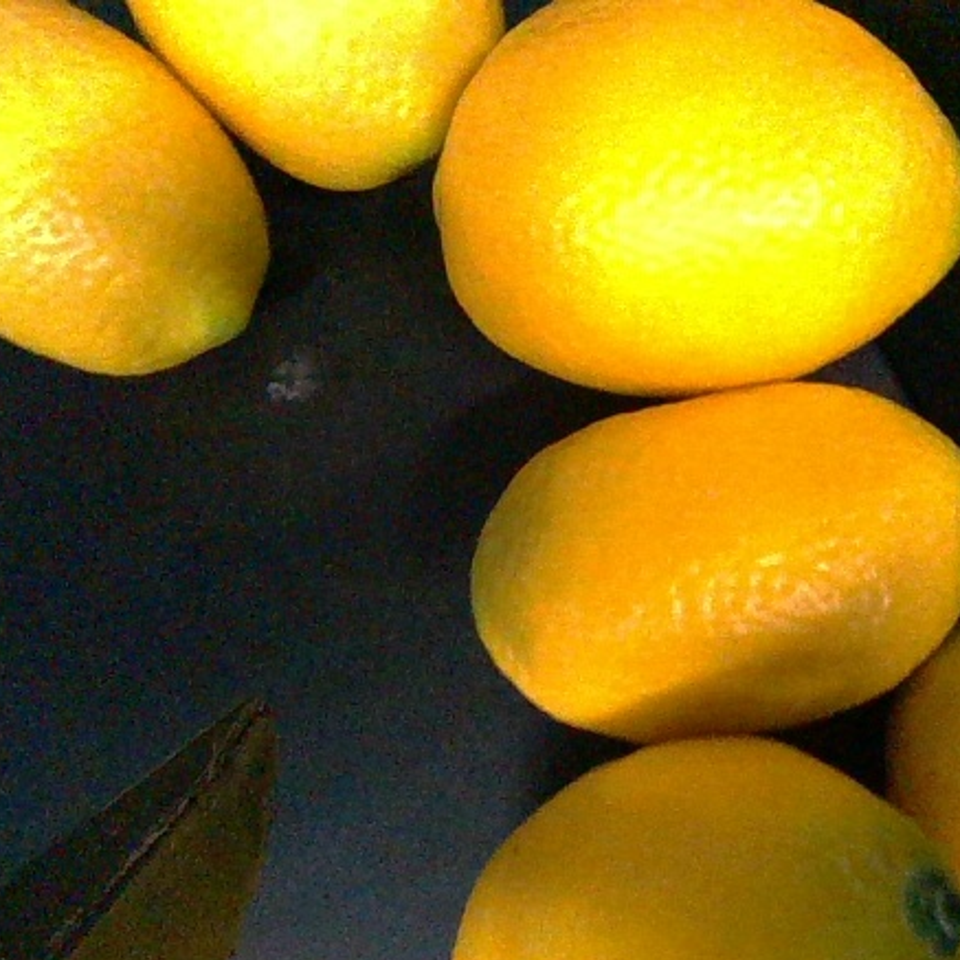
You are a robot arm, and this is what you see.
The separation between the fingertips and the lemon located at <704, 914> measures 2.1 cm.
